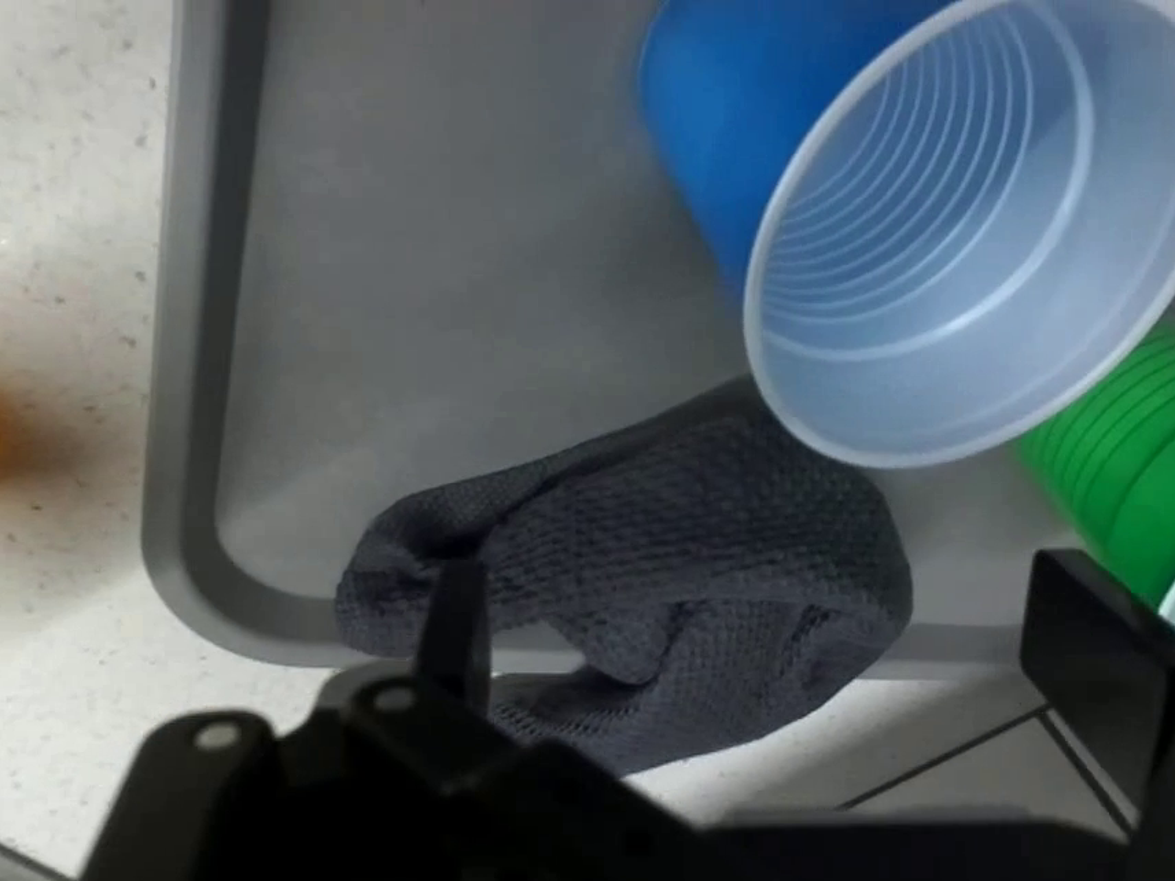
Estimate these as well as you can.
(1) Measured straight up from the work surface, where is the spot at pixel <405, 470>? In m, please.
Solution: approximately 0.000 metres
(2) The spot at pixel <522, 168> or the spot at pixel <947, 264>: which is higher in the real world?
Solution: the spot at pixel <947, 264>
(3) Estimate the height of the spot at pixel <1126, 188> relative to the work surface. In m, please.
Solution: approximately 0.107 metres
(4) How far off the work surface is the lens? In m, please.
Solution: approximately 0.266 metres
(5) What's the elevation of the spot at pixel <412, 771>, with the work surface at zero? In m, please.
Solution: approximately 0.203 metres
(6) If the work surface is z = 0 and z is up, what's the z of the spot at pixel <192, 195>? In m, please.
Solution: approximately 0.017 metres
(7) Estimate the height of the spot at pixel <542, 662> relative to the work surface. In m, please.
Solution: approximately 0.018 metres
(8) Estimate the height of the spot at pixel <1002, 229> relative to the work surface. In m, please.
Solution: approximately 0.085 metres
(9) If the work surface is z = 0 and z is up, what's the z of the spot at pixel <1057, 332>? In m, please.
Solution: approximately 0.109 metres
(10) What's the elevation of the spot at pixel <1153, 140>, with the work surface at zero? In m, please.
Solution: approximately 0.111 metres
